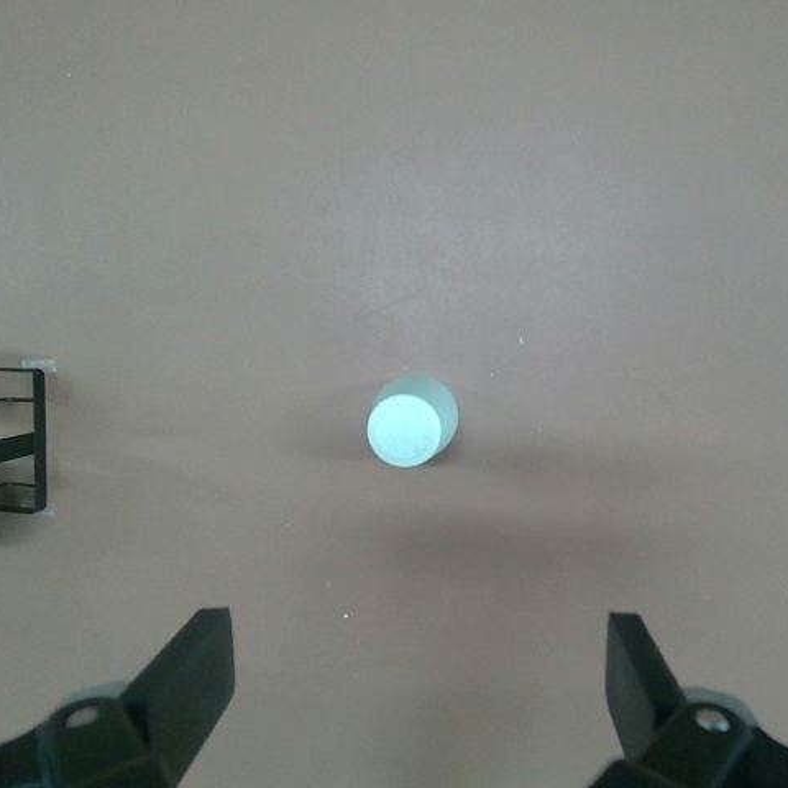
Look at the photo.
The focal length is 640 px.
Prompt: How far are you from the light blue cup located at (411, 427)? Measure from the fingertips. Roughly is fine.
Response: 0.32 m

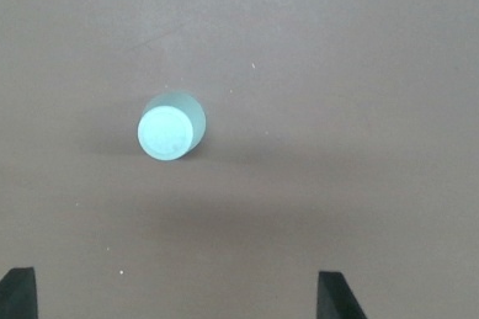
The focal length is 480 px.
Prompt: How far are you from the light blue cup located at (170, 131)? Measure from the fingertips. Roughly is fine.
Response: 0.32 m

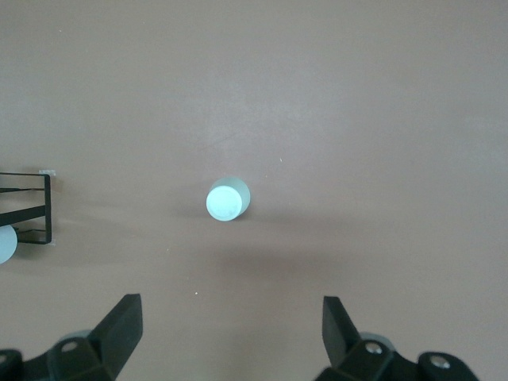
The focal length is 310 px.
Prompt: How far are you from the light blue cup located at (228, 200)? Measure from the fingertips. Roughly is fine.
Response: 0.32 m

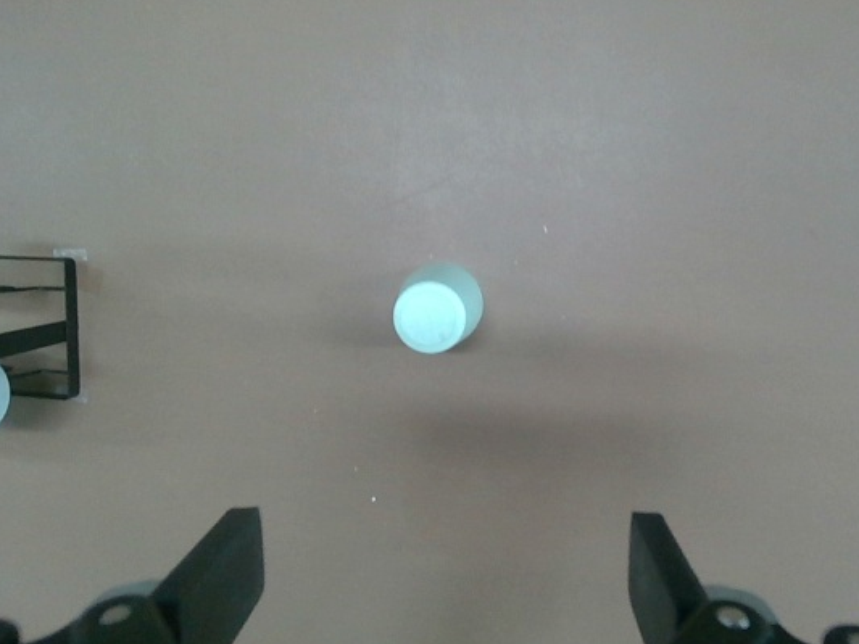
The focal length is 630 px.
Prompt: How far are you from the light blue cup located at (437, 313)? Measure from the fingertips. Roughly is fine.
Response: 0.32 m

